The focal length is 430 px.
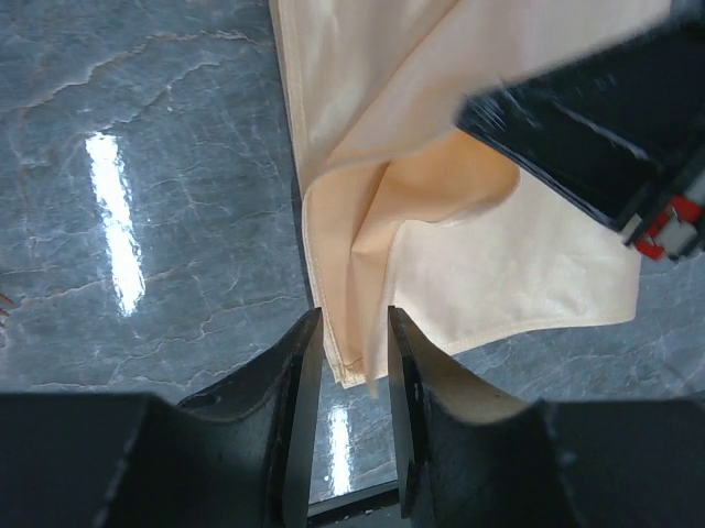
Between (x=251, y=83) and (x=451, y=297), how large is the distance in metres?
0.177

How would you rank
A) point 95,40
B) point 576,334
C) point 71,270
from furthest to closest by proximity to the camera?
point 576,334 > point 71,270 > point 95,40

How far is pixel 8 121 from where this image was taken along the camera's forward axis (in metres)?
0.183

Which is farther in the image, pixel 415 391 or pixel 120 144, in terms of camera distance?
pixel 120 144

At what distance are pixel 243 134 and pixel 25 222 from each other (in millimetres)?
108

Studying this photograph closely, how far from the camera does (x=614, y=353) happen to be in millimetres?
366

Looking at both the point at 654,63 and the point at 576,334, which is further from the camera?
the point at 576,334

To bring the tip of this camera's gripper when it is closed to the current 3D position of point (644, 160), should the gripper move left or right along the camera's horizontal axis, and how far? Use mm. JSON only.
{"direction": "right", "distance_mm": 91}

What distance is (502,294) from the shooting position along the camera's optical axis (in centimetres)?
30.3

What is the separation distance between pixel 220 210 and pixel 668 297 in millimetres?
370

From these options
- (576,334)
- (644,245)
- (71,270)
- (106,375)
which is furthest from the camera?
(576,334)

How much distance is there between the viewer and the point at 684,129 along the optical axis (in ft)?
0.414

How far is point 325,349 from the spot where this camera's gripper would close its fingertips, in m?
0.125

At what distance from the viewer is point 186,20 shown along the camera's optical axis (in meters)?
0.193

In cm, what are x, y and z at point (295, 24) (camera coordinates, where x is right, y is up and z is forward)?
(-3.1, 11.8, 20.8)

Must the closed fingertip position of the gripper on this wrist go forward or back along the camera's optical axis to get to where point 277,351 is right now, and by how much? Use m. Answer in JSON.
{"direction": "back", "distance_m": 0.045}

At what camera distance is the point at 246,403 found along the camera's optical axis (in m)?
0.072

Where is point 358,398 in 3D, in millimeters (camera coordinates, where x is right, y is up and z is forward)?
(0, -89, 290)

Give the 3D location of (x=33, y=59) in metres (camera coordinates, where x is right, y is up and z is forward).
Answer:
(-0.137, 0.087, 0.180)

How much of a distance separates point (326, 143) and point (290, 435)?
180 millimetres

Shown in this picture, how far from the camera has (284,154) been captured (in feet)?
0.740

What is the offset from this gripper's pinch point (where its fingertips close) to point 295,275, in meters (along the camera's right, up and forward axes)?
(-0.034, 0.013, 0.099)

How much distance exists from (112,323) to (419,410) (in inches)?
7.94

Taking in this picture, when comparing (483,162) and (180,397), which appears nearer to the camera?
(483,162)

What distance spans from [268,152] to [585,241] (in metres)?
0.236

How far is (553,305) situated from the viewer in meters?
0.322

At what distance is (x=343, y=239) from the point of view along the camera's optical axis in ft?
0.808
